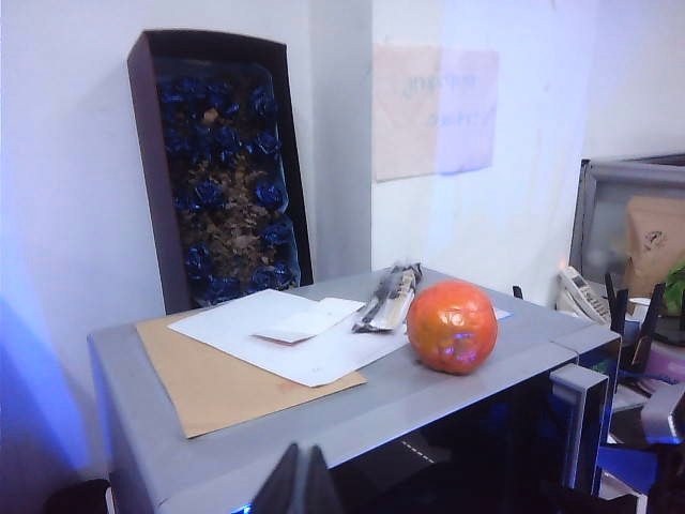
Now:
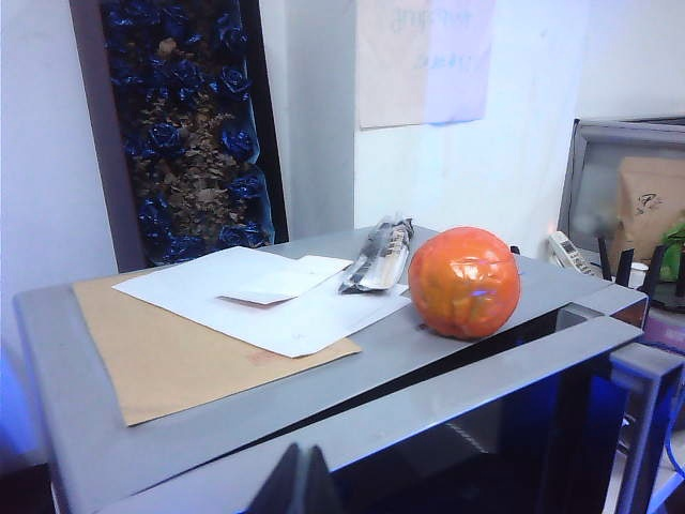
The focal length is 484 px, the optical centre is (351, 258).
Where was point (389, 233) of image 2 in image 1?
[398, 278]
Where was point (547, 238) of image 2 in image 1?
[558, 273]
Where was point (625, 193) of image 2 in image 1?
[633, 230]
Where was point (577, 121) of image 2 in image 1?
[586, 162]
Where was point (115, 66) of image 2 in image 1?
[167, 135]
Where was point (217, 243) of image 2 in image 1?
[251, 284]
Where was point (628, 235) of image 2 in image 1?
[637, 270]
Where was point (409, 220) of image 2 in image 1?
[418, 264]
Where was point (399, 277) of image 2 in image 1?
[404, 318]
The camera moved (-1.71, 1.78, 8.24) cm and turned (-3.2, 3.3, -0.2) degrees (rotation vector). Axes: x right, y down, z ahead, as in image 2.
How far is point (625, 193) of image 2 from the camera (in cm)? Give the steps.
Same point in image 1: (633, 230)
Lens distortion: small
Corrected for the turn = (633, 230) rotated by (3.2, -3.3, 0.2) degrees = (598, 205)
Disparity in x = 598 - 625 = -27 px
Pixels from centre = 598 - 351 = 247 px
Depth = (focal length * move right - pixels from centre * move ahead) / disparity = (484 * (-1.71) - 247 * 8.24) / (-27) = (-827.64 - 2035.28) / (-27) = -2862.92 / (-27) = 106.0 cm
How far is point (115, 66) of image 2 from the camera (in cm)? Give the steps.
Same point in image 1: (167, 135)
Lens distortion: small
Corrected for the turn = (167, 135) rotated by (3.2, -3.3, 0.2) degrees = (132, 102)
Disparity in y = 102 - 66 = 36 px
Pixels from centre = 102 - 258 = -156 px
Depth = (focal length * move down - pixels from centre * move ahead) / disparity = (484 * 1.78 - (-156) * 8.24) / 36 = (861.52 - (-1285.44)) / 36 = 2146.96 / 36 = 59.6 cm
